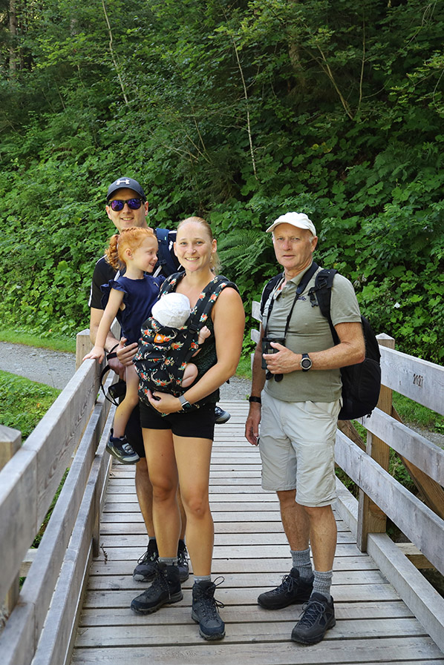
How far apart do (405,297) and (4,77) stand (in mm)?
16038

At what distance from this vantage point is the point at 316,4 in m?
9.94

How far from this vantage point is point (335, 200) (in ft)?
35.2

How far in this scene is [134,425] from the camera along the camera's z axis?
3455 mm

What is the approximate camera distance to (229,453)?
19.4 ft

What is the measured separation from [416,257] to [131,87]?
7797mm

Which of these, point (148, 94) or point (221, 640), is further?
point (148, 94)

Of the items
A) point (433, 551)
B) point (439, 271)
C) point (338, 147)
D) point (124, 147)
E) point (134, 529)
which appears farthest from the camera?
point (124, 147)

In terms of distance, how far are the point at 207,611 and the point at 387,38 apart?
1026cm

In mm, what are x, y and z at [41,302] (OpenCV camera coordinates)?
(-3910, -658, 13398)

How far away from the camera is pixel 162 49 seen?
12680 mm

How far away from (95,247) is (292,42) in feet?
18.7

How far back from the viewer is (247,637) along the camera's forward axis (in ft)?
9.82

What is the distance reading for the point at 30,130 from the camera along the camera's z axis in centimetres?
1812

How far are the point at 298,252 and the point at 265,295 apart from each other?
1.43ft

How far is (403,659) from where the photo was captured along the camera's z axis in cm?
284

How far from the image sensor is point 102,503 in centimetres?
455

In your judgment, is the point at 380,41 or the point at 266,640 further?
the point at 380,41

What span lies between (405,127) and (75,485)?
9.55 m

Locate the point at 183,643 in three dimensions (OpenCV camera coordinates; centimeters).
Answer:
(-18, 147, 293)

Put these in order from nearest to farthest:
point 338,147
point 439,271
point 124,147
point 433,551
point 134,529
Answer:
point 433,551, point 134,529, point 439,271, point 338,147, point 124,147

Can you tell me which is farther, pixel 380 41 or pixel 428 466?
pixel 380 41

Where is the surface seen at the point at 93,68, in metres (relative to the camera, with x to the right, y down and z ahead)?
(-3.79, -7.77, 18.20)
